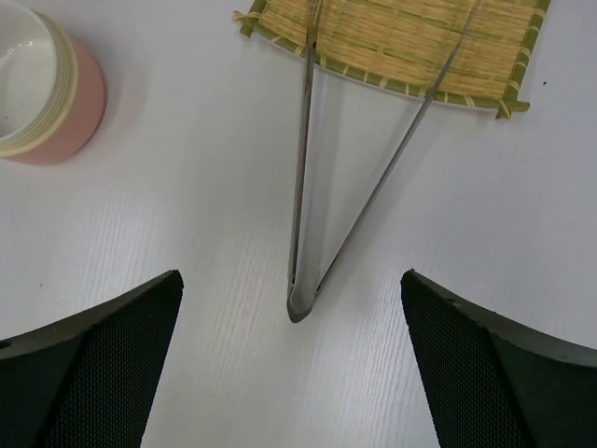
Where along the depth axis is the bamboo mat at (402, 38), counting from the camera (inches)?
11.1in
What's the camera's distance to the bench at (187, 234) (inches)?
11.5in
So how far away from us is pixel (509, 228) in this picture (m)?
0.268m
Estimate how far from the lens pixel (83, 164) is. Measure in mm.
306mm
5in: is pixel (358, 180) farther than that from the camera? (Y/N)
Y
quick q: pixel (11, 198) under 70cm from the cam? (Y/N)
Y
